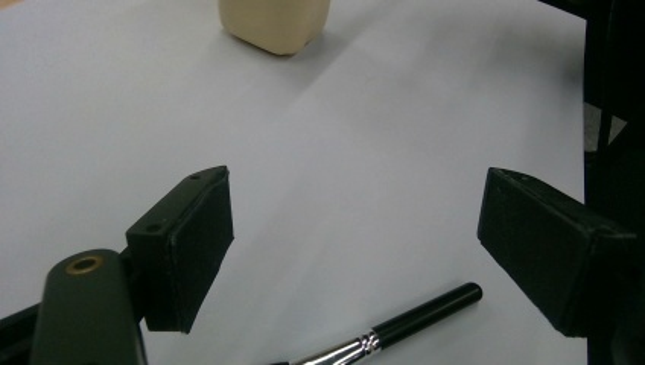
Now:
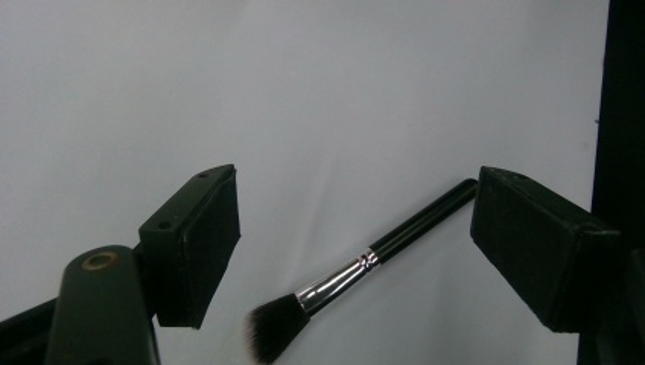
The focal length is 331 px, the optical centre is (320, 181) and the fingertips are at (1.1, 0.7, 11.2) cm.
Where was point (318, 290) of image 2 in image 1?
[314, 361]
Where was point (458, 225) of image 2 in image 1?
[465, 326]
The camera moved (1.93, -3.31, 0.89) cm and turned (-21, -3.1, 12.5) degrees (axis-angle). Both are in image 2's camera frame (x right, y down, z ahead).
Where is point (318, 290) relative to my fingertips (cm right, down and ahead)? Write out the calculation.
Match in image 1: (314, 361)
Lens distortion: small
Corrected for the turn = (314, 361) rotated by (21, 3.1, -12.5) degrees = (354, 222)
Parallax in y = 222 − 290 = -68 px
Pixels from centre = 222 − 181 = 41 px
Depth = (focal length × move down − pixels from centre × move ahead) / parallax = (331 × (-3.31) − 41 × 0.89) / (-68) = (-1095.61 − 36.49) / (-68) = -1132.1 / (-68) = 16.6 cm
Right of the camera = (x − centre x) × depth / focal length = (318 − 320) × 16.6 / 331 = -0.1 cm
Down from the camera = (y − centre y) × depth / focal length = (290 − 181) × 16.6 / 331 = 5.5 cm
Offset = (right, down, depth) − fingertips = (-0.1, 5.5, 16.6) − (1.1, 0.7, 11.2) = (-1.2, 4.8, 5.4) cm
Between the fingers? no
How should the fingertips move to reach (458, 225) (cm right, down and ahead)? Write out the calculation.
Match in image 1: (465, 326)
Lens distortion: small
Corrected for the turn = (465, 326) rotated by (21, 3.1, -12.5) degrees = (490, 165)
Parallax in y = 165 − 225 = -60 px
Pixels from centre = 165 − 181 = -16 px
Depth = (focal length × move down − pixels from centre × move ahead) / parallax = (331 × (-3.31) − (-16) × 0.89) / (-60) = (-1095.61 − (-14.24)) / (-60) = -1081.37 / (-60) = 18.0 cm
Right of the camera = (x − centre x) × depth / focal length = (458 − 320) × 18.0 / 331 = 7.5 cm
Down from the camera = (y − centre y) × depth / focal length = (225 − 181) × 18.0 / 331 = 2.4 cm
Offset = (right, down, depth) − fingertips = (7.5, 2.4, 18.0) − (1.1, 0.7, 11.2) = (6.4, 1.7, 6.8) cm
Between the fingers? no
